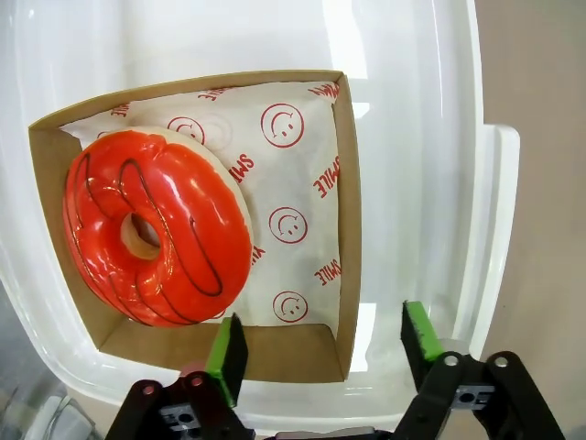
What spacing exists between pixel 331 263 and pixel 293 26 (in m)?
0.107

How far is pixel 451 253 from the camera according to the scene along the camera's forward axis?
152 millimetres

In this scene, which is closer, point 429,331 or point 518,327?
point 429,331

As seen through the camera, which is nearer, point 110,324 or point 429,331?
point 429,331

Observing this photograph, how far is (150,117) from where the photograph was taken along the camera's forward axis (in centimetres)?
13.3

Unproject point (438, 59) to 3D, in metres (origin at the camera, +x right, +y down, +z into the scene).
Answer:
(0.065, -0.072, 0.120)

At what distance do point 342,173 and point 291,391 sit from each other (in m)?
0.124

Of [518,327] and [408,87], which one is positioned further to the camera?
[518,327]

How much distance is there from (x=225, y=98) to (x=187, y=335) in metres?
0.123

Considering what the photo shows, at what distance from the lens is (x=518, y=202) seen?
147mm

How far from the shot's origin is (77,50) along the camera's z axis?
121 mm

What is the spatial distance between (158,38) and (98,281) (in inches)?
4.43

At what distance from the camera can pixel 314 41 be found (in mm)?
121

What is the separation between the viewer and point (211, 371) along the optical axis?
104mm

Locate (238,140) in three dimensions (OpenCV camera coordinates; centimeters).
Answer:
(-2.1, -3.6, 13.6)

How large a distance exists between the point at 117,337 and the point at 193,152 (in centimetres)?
12.3

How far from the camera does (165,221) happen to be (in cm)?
12.3

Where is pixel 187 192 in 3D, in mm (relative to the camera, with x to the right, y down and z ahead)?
(-37, -13, 120)

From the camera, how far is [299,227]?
0.491 ft

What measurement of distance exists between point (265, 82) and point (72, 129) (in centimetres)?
9.9

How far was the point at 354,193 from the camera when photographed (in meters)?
0.121
